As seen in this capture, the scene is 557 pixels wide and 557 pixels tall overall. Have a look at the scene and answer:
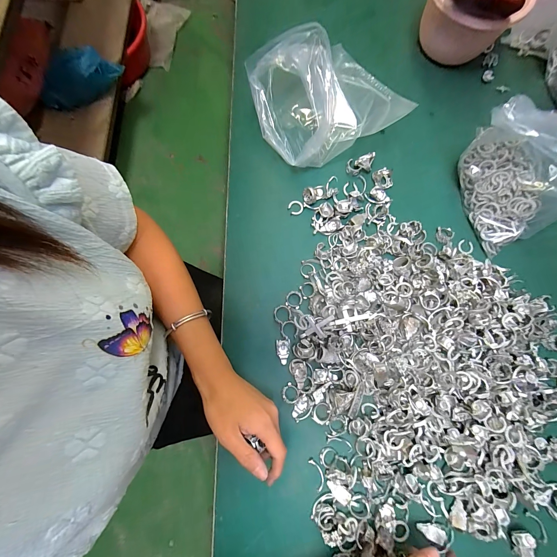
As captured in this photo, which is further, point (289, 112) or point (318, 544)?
point (289, 112)

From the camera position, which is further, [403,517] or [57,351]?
[403,517]

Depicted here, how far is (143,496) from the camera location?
92.9 cm

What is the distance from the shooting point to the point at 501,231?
1.250 ft

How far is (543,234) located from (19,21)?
146.9 centimetres

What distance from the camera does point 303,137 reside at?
42.1 centimetres

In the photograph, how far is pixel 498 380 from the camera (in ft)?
1.121

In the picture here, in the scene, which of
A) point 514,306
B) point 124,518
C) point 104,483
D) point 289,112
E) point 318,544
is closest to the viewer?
point 104,483

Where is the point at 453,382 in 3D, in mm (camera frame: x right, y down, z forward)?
(213, 127, 335)

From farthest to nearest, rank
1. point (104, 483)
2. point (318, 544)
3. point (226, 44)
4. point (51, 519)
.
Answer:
1. point (226, 44)
2. point (318, 544)
3. point (104, 483)
4. point (51, 519)

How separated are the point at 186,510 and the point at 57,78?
1.534 metres

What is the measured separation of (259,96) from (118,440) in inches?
17.27

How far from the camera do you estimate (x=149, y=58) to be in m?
1.124

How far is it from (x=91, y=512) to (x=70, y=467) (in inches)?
1.77

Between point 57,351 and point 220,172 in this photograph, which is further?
point 220,172

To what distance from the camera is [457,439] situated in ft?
1.075

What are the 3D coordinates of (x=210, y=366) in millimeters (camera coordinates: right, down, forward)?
(-77, 99, 310)

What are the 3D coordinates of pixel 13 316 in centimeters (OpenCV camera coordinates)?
(-15.4, 2.2, 15.9)

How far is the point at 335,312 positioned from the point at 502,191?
29.2 centimetres

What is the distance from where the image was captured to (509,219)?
1.248ft

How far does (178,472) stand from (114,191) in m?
1.039

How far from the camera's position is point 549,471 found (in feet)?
1.128

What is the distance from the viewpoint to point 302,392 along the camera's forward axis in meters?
0.341
